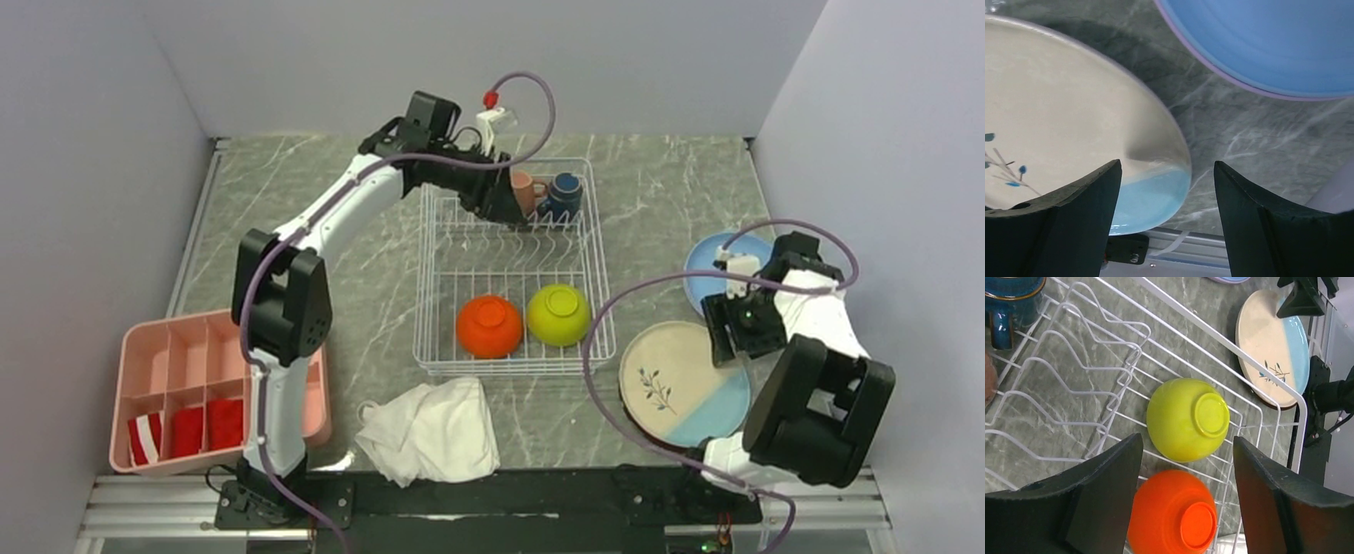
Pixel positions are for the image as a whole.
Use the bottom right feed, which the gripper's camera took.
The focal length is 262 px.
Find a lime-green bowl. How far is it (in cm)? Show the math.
Pixel: (1189, 417)
Edge pixels: (1188, 378), (1188, 462)
Size in pixels = 462 - 378 = 84 px
Real size ≈ 10.2 cm
Depth = focal length · real size / size in pixels = 262 · 10.2 / 84 = 31.8 cm
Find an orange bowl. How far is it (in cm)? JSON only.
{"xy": [1174, 518], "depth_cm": 26.3}
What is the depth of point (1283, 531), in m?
0.065
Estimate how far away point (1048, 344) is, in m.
0.286
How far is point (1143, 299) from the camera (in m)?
0.362
